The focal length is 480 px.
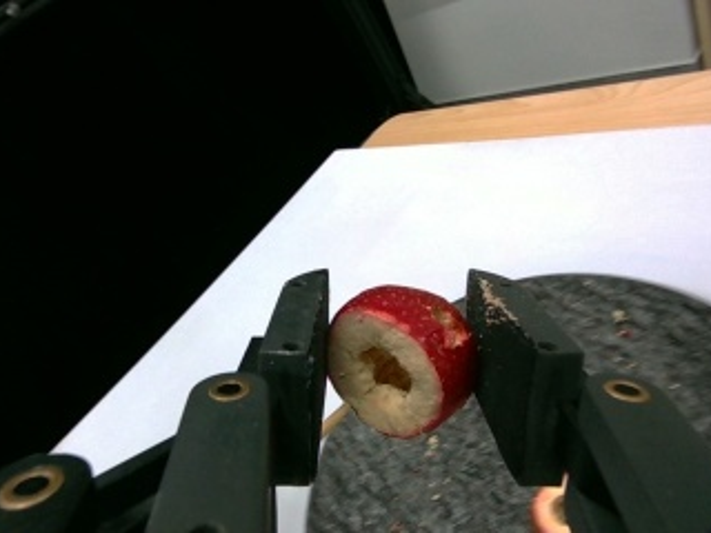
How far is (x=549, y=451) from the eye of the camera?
0.073m

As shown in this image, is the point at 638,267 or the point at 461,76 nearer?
the point at 638,267

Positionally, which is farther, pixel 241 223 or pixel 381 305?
pixel 241 223

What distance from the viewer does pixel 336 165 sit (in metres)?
0.565

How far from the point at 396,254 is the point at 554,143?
0.147 metres

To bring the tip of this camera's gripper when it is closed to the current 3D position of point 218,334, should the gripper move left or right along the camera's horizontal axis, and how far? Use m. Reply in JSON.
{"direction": "left", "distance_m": 0.136}

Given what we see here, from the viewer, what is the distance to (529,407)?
72 millimetres

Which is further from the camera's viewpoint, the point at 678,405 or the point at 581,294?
the point at 581,294

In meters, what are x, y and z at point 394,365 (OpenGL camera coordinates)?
(0.007, -0.018, -0.089)

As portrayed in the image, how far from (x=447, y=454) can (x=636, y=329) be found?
10.3cm

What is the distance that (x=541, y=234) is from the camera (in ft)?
1.019

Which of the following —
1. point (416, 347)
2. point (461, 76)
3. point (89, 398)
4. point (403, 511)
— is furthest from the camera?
point (461, 76)

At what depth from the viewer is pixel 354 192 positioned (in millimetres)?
493

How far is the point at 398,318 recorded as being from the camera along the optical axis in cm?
8.5

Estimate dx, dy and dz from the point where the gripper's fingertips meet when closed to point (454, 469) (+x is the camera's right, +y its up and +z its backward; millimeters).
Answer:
(37, -86, -111)

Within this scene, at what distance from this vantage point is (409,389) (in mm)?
88

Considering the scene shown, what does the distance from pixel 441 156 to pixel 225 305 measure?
0.252 meters

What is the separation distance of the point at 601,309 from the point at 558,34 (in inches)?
60.32

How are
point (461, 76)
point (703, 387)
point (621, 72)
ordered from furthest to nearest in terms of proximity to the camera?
point (461, 76) > point (621, 72) > point (703, 387)

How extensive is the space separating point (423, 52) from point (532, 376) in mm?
1895

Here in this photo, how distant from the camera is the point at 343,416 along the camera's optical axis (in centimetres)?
26.8

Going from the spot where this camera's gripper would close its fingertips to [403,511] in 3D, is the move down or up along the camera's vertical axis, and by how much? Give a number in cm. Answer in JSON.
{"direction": "down", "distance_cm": 10.5}

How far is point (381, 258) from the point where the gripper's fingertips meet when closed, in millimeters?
278

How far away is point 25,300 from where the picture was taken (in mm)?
921

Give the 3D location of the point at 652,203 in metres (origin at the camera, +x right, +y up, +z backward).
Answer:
(0.172, 0.037, -0.279)

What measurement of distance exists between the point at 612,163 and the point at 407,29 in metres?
1.627

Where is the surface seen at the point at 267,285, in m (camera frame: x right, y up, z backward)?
(-0.084, -0.018, -0.459)
